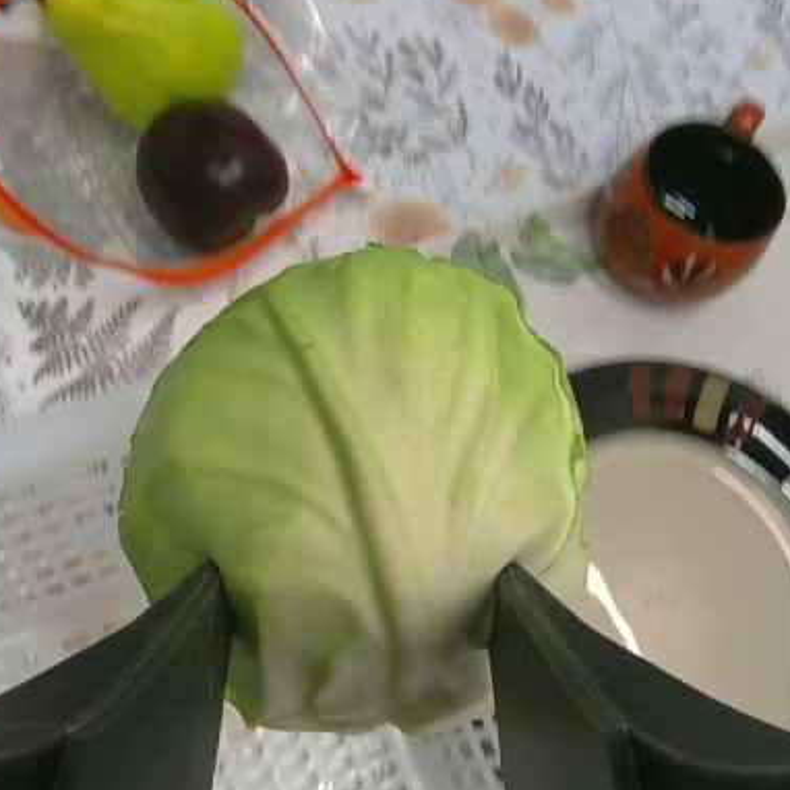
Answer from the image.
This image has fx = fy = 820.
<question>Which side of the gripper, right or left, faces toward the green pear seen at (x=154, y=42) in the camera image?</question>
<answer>left</answer>
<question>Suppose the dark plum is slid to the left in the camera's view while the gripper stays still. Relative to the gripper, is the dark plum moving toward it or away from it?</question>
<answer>away from it</answer>
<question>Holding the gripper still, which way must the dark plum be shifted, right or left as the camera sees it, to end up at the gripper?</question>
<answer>right</answer>
